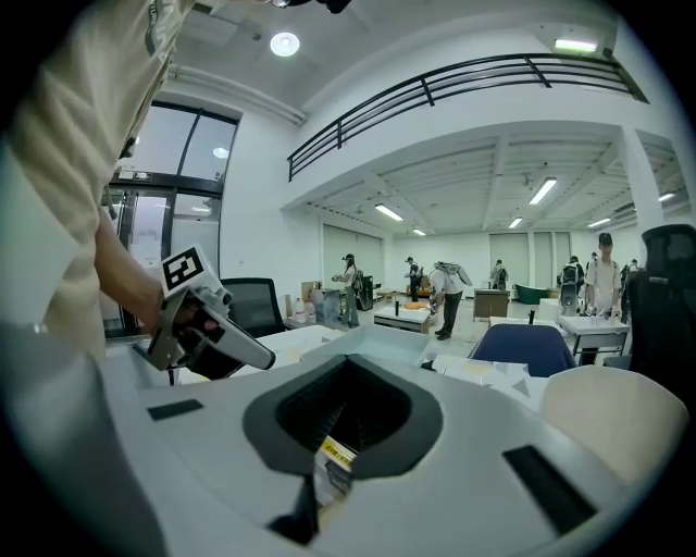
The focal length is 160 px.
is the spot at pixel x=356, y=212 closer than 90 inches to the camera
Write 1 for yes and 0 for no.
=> 0
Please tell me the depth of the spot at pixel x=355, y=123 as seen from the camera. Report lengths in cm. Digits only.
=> 208.2
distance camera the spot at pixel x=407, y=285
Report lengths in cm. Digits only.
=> 557.7
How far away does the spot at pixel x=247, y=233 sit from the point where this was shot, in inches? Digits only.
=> 111.3
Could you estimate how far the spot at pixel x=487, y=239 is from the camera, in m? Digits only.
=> 4.237
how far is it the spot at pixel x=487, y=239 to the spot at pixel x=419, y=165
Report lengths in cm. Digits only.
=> 391.8
